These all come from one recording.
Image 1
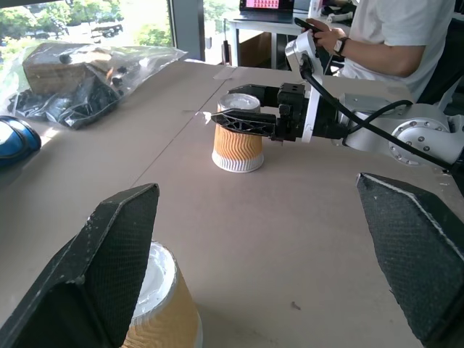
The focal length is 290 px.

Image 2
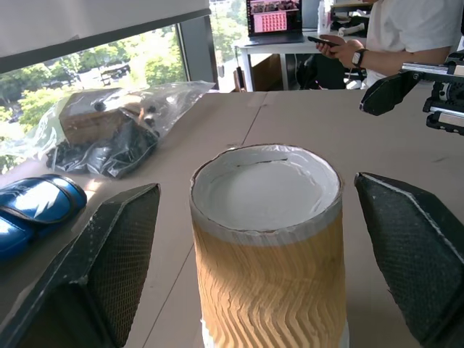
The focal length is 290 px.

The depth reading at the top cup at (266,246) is 8.3 cm.
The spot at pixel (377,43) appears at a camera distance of 105.3 cm.
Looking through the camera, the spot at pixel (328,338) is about 10.4 cm away.
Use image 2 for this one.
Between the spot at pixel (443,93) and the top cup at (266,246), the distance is 22.5 cm.
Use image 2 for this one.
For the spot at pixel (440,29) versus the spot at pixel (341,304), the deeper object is the spot at pixel (440,29).
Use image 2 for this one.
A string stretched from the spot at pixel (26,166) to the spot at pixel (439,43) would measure 117.7 cm.
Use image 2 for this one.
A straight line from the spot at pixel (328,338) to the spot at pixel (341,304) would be 1.4 cm long.
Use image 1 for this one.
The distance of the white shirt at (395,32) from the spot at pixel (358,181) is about 98.1 cm.
